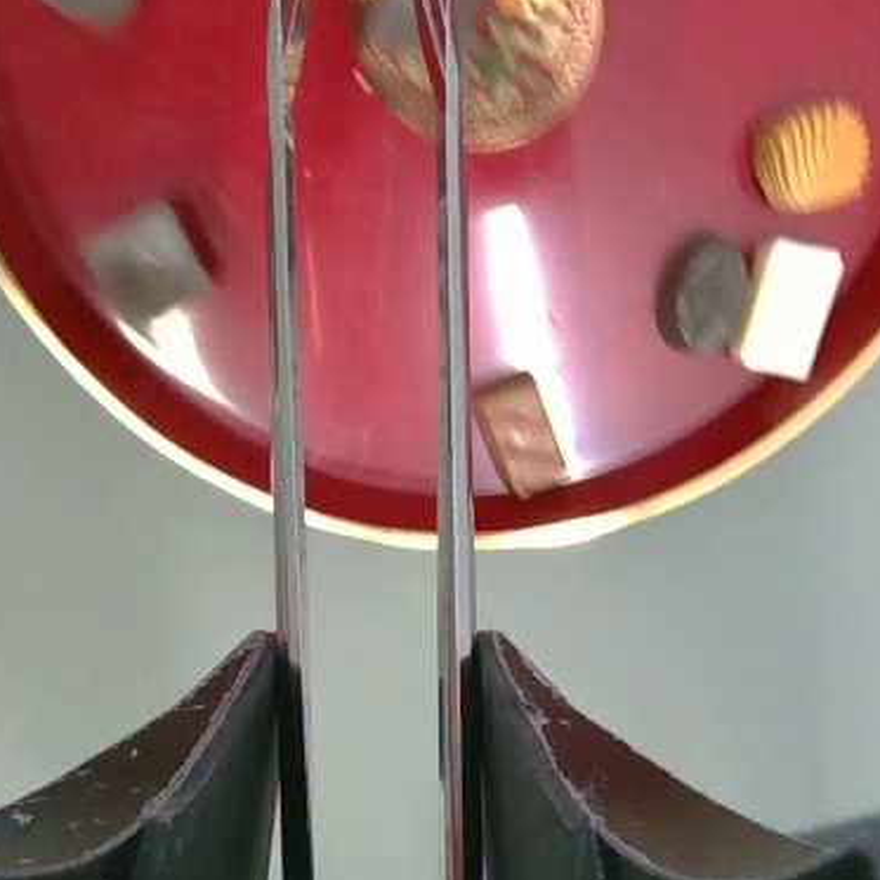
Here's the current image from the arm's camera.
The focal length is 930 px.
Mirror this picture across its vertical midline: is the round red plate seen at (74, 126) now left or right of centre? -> right
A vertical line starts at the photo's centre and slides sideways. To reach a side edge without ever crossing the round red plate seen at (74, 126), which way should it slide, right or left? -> right
